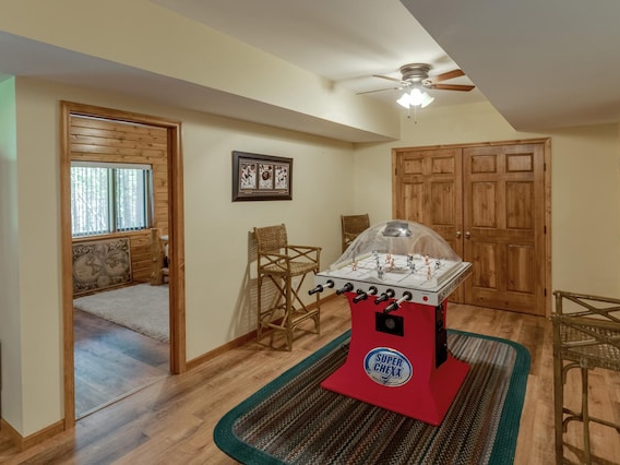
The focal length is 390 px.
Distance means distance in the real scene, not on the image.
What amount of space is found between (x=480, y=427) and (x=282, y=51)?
9.84ft

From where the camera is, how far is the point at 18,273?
238cm

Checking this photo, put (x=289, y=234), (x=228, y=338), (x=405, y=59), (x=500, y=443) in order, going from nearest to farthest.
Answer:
1. (x=500, y=443)
2. (x=405, y=59)
3. (x=228, y=338)
4. (x=289, y=234)

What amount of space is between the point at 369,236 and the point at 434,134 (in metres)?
2.31

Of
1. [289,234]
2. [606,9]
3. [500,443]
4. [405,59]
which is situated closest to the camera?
[606,9]

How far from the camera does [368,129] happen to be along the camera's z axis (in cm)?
459

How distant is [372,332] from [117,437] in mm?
1780

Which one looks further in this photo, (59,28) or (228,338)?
(228,338)

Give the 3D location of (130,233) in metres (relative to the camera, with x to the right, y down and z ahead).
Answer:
(-2.96, 0.01, 6.63)

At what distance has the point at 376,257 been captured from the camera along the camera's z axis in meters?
3.42

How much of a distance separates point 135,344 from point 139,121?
89.8 inches

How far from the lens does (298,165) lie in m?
4.63

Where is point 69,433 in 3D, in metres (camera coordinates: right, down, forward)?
(-1.52, 1.27, 2.55)

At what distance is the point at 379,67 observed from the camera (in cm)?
335

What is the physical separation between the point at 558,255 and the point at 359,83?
2.98 m

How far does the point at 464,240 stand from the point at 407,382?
111 inches

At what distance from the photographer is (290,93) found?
11.0 ft

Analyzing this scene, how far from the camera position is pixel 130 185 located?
6793 mm

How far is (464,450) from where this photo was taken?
7.33 ft

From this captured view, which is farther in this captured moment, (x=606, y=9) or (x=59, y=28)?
(x=59, y=28)

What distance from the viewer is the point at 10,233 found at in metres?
2.43

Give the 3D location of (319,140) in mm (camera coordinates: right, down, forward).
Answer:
(121, -1168, 4980)

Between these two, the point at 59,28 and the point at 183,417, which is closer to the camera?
the point at 59,28
